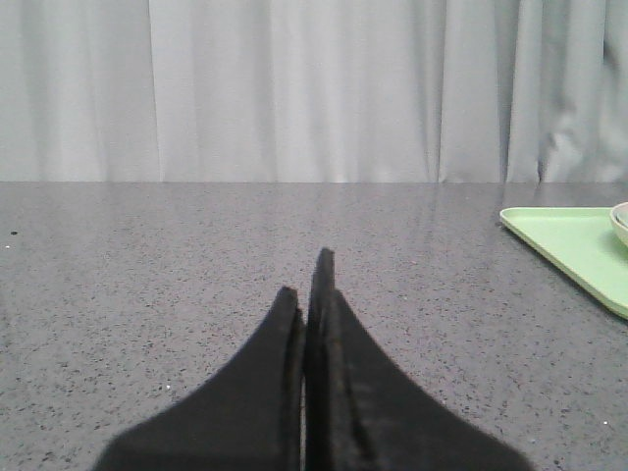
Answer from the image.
So how far away from us is pixel column 515, row 279 in this picture? approximately 414 mm
I'd like the distance from the camera to pixel column 354, row 123. approximately 742 mm
what's the real distance pixel column 463, row 100 to pixel column 515, row 279 approximately 391 mm
For this image, determine the depth of pixel column 305, row 150. approximately 754 mm
So is pixel column 203, row 356 further from the camera than 100 mm, would you say? (Y/N) Y
Please tell me the depth of pixel column 348, row 190 as seen from the camera. approximately 721 mm
quick q: pixel column 463, row 100 farther from cam than pixel column 265, row 399? (Y/N) Y
How much is the distance from pixel column 348, row 190 to pixel column 265, row 399? approximately 657 mm
